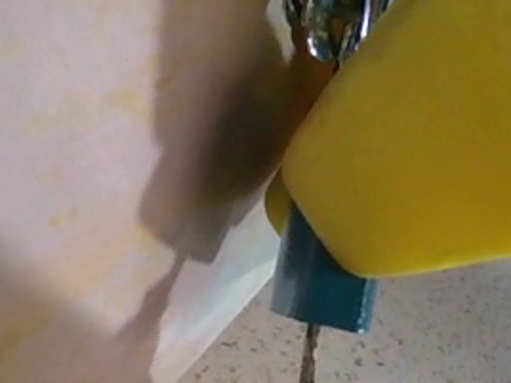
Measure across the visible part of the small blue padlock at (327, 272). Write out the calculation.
Real span ≈ 1.0 cm
Edges: (278, 262), (372, 281)
Apparent span = sqrt((372 - 278)^2 + (281 - 262)^2) = 96 px
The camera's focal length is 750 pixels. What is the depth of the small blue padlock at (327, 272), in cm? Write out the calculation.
Depth = focal length * real span / apparent span = 750 * 1.0 / 96 = 7.8 cm
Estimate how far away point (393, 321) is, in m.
0.306
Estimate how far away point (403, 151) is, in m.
0.068
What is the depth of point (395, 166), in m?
0.068
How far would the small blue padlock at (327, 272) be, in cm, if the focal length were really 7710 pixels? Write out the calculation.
Depth = focal length * real span / apparent span = 7710 * 1.0 / 96 = 80.3 cm
